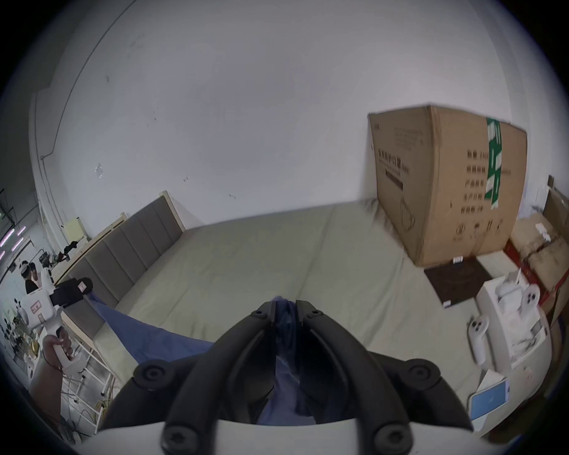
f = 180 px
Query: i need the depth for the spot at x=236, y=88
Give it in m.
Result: about 0.792 m
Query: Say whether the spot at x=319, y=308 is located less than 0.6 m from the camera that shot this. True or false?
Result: true
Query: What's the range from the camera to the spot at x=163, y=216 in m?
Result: about 1.173 m
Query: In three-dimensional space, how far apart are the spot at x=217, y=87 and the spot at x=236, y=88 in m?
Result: about 0.129 m
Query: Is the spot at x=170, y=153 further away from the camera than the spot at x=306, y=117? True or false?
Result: true
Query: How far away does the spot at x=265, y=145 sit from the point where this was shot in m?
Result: about 0.965 m
